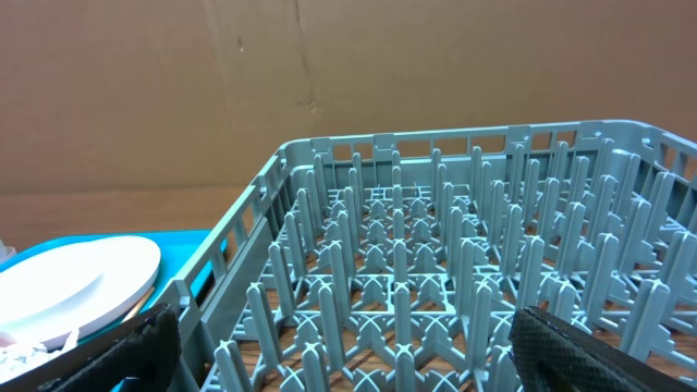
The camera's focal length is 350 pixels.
- Where along the depth axis is the surface at (x=500, y=186), counting from the camera? No need to be exact. Tell me briefly.
- The surface at (x=500, y=186) sits 39 cm from the camera.
- Where along the depth axis is the surface at (x=610, y=299), counting from the camera? No need to be exact. Tell me briefly.
- The surface at (x=610, y=299) sits 32 cm from the camera.
- Where along the depth axis is the surface at (x=314, y=332), counting from the camera? No need to be exact. Tell me briefly.
- The surface at (x=314, y=332) sits 30 cm from the camera.
- Where along the depth axis is the surface at (x=173, y=20), counting from the camera? No need to be exact. Tell me briefly.
- The surface at (x=173, y=20) sits 56 cm from the camera.
- Where along the depth axis is the surface at (x=26, y=360), counting from the camera? No need to be exact. Tell me briefly.
- The surface at (x=26, y=360) sits 30 cm from the camera.
- Where along the depth axis is the surface at (x=430, y=338), counting from the camera? No need to be exact. Tell me briefly.
- The surface at (x=430, y=338) sits 28 cm from the camera.
- What's the depth to the surface at (x=672, y=274)? No need to be exact. Tell me briefly.
- The camera is separated from the surface at (x=672, y=274) by 27 cm.
